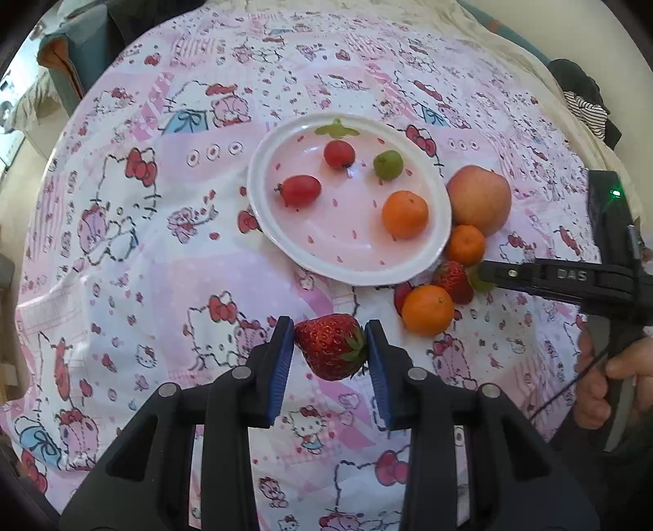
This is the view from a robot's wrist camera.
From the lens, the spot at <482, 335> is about 8.0in away.
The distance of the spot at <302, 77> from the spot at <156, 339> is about 14.1in.
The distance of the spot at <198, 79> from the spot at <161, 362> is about 13.9in.
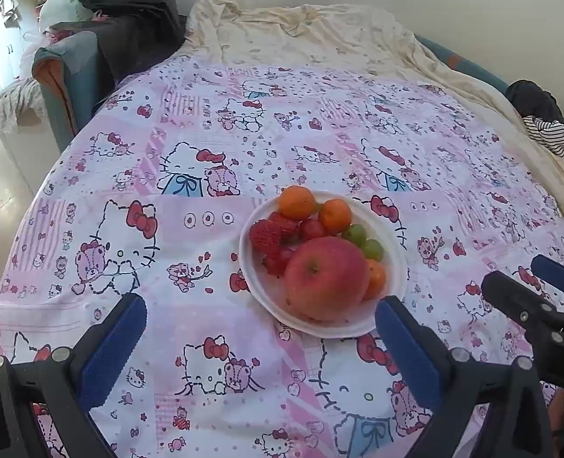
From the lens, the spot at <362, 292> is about 9.5in away.
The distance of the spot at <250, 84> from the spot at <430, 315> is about 24.1in.
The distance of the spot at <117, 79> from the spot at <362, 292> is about 24.1in.
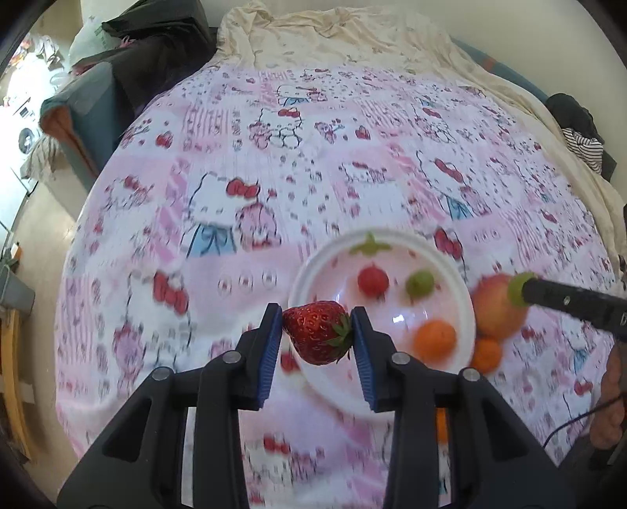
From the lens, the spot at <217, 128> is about 13.1in away.
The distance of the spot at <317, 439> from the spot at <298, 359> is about 2.9in.
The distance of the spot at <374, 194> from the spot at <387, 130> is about 6.9in.
